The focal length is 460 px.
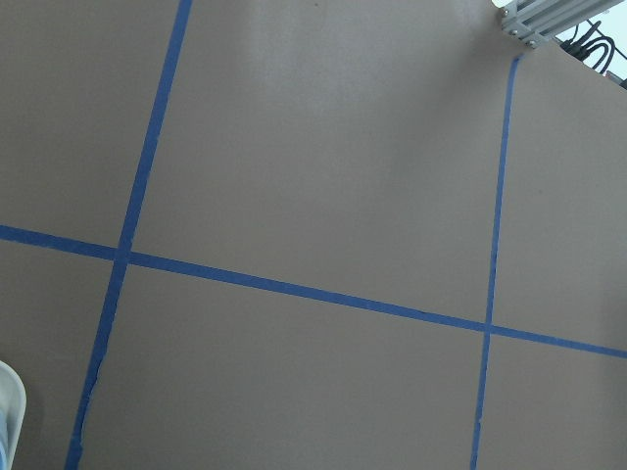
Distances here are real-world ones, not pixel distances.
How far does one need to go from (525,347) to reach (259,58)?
0.447 metres

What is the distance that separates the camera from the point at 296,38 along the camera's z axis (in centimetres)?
44.1

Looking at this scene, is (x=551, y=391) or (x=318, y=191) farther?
(x=551, y=391)

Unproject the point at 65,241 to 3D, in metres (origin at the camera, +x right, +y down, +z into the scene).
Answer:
(-0.185, 0.003, 0.338)

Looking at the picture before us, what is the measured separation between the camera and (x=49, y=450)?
0.322m

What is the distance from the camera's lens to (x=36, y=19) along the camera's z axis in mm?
341

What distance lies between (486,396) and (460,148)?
0.933 ft

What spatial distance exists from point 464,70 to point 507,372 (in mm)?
360

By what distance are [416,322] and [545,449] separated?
25.3 cm

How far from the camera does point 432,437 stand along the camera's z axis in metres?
0.476

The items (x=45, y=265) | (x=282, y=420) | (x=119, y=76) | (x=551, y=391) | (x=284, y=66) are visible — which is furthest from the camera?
(x=551, y=391)

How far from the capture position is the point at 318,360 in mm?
424

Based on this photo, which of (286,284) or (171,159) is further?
(286,284)

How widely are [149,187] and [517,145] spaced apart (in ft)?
1.463

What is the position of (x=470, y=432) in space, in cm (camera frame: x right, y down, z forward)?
(17.2, 21.4, 50.0)

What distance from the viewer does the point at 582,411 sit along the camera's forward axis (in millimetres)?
589

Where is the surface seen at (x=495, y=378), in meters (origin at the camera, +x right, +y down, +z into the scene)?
(0.208, 0.162, 0.524)

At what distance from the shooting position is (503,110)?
566 mm

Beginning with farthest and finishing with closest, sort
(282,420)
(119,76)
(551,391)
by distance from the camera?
(551,391) → (282,420) → (119,76)

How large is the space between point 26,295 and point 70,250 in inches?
1.65

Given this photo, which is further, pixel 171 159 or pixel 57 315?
pixel 171 159

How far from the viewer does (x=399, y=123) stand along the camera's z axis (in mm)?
489

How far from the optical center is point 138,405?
1.152 ft
